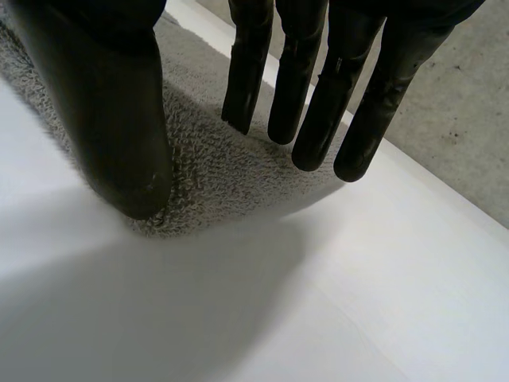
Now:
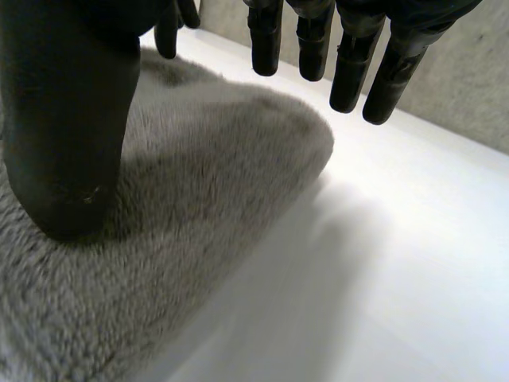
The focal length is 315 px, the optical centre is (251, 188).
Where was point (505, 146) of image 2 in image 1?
[433, 167]
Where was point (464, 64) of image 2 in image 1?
[416, 85]
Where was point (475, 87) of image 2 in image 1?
[420, 108]
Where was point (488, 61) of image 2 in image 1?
[435, 87]
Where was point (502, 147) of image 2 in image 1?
[431, 167]
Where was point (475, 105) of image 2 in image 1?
[417, 124]
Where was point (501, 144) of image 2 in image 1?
[430, 164]
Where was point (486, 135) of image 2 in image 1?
[420, 154]
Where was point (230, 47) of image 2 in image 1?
[207, 16]
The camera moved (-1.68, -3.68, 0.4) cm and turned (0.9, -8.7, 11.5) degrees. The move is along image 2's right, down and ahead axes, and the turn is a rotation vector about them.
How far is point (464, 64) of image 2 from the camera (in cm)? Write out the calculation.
Match in image 1: (416, 85)
Lens distortion: small
Corrected for the turn = (416, 85) rotated by (-0.9, 8.7, -11.5) degrees = (454, 43)
Parallax in y = 43 - 64 = -21 px
Pixels from centre = 43 - 188 = -145 px
Depth = (focal length * move down - pixels from centre * move ahead) / parallax = (315 * (-3.68) - (-145) * 0.4) / (-21) = (-1159.2 - (-58)) / (-21) = -1101.2 / (-21) = 52.4 cm
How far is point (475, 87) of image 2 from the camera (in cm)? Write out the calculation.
Match in image 1: (420, 108)
Lens distortion: small
Corrected for the turn = (420, 108) rotated by (-0.9, 8.7, -11.5) degrees = (465, 66)
Parallax in y = 66 - 87 = -21 px
Pixels from centre = 66 - 188 = -122 px
Depth = (focal length * move down - pixels from centre * move ahead) / parallax = (315 * (-3.68) - (-122) * 0.4) / (-21) = (-1159.2 - (-48.8)) / (-21) = -1110.4 / (-21) = 52.9 cm
